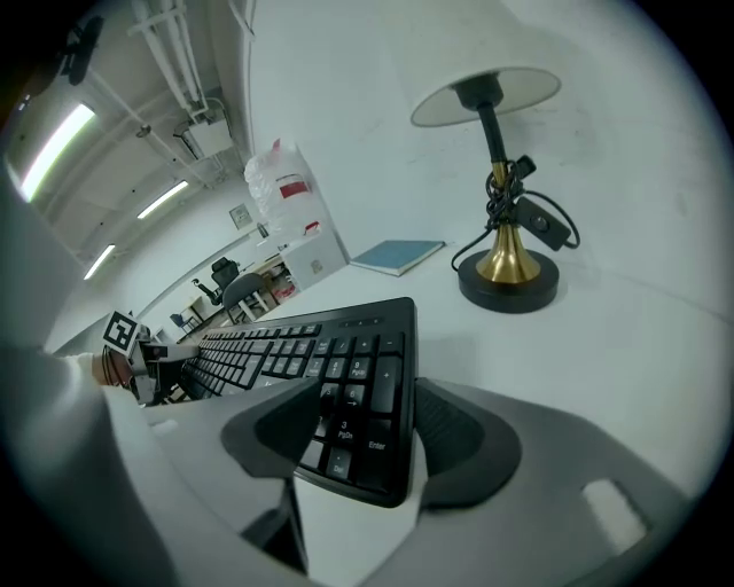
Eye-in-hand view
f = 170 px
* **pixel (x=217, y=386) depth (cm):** 12.8
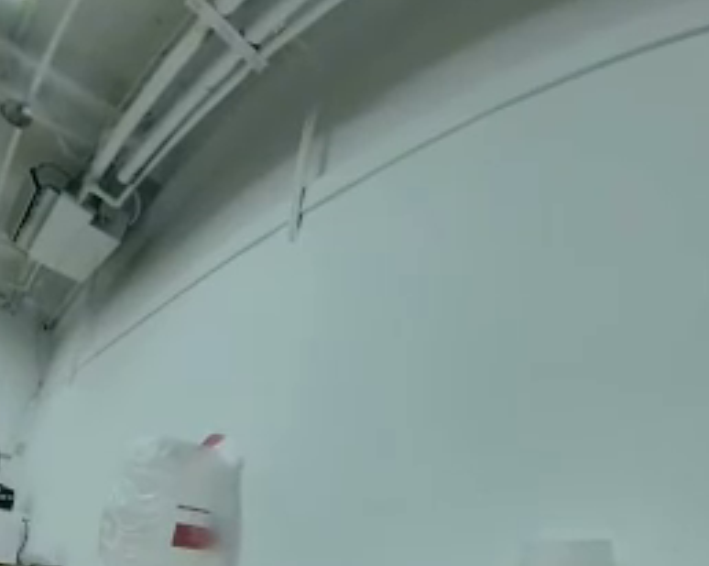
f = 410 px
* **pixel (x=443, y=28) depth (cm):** 160.0
